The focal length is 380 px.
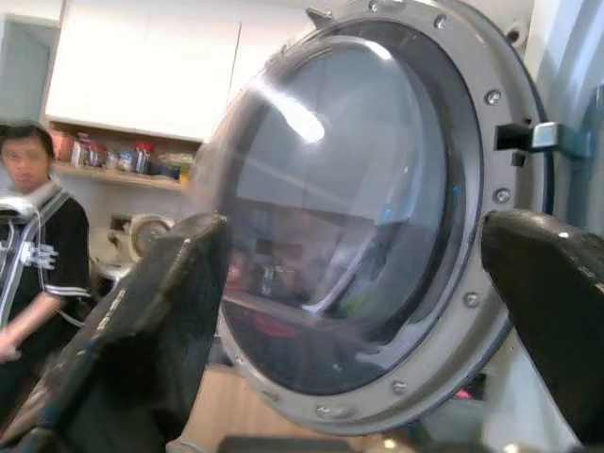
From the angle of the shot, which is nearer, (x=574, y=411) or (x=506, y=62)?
(x=574, y=411)

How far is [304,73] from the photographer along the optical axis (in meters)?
0.445

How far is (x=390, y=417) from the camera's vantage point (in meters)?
0.295

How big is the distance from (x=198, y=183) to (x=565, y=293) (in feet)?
1.664

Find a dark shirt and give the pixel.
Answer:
(38, 254)

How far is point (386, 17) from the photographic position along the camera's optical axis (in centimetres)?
37.1

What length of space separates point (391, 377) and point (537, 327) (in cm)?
24.3

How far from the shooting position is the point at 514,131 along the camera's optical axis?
26.9 centimetres

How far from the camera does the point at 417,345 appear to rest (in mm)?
296

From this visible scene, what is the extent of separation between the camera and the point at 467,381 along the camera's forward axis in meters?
0.262

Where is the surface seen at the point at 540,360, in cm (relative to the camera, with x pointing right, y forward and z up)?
(5.0, 8.2, -3.0)

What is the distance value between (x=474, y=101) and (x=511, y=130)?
39 millimetres

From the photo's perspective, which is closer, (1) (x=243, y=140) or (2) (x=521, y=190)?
(2) (x=521, y=190)

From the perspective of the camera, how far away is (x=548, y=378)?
7.9 cm

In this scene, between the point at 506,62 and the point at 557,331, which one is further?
the point at 506,62

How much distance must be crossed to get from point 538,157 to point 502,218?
0.691ft

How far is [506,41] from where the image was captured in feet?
0.983

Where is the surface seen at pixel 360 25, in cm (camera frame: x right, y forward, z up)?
(6.0, 41.9, 21.4)
